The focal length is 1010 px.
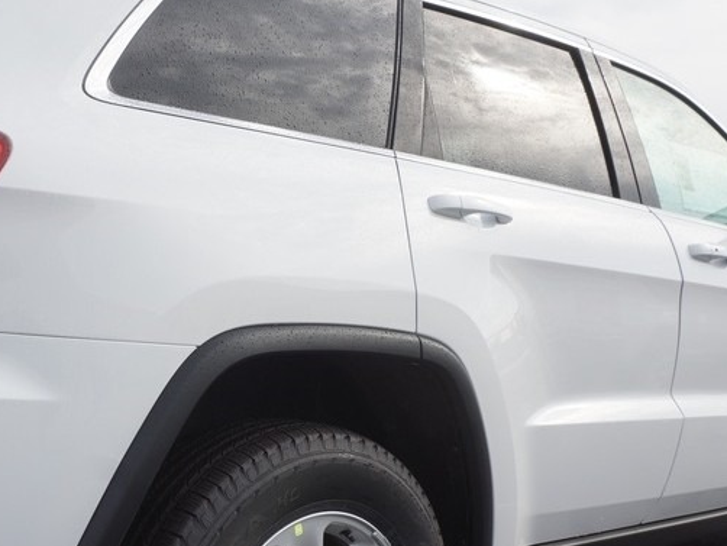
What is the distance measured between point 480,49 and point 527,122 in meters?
0.22

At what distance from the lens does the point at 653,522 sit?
9.56 ft

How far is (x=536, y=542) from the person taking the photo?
2.49 m

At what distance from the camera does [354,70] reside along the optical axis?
90.1 inches

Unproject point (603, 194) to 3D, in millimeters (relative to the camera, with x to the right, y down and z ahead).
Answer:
(635, -204, 2826)

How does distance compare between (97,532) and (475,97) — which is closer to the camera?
(97,532)

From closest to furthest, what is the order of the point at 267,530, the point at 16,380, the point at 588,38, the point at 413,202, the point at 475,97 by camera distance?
the point at 16,380 → the point at 267,530 → the point at 413,202 → the point at 475,97 → the point at 588,38

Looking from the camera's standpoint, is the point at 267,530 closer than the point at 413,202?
Yes

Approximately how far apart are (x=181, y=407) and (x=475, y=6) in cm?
148

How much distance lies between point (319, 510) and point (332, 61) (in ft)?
3.17

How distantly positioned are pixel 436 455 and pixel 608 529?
699mm

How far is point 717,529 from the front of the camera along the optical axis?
3.21m

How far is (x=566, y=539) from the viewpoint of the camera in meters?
2.59

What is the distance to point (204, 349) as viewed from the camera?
176 centimetres

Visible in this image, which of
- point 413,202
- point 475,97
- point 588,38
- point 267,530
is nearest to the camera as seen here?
point 267,530

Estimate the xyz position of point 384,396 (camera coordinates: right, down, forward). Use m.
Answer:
(0.05, 0.27, 2.26)

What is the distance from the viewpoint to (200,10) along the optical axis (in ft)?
6.63

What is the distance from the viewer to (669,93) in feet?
11.2

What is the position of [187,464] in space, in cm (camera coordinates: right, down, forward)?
(-32, 35, 182)

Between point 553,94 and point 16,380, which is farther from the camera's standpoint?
point 553,94

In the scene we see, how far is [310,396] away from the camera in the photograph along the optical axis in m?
2.23

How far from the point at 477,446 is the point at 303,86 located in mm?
864

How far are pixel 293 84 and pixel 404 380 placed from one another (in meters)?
0.67
